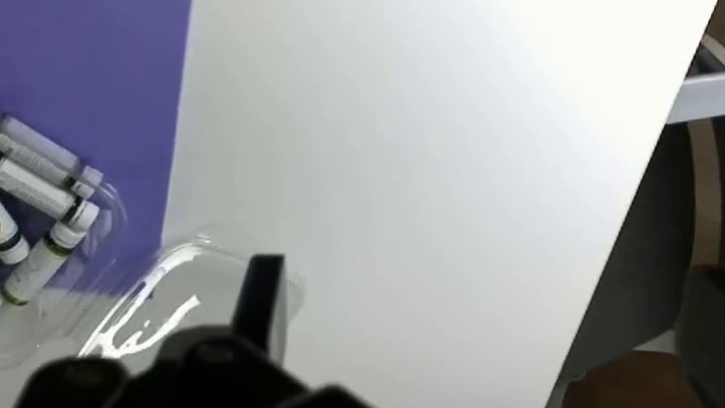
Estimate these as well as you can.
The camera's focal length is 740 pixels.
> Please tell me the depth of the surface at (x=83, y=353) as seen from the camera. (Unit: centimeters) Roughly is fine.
Its depth is about 60cm.
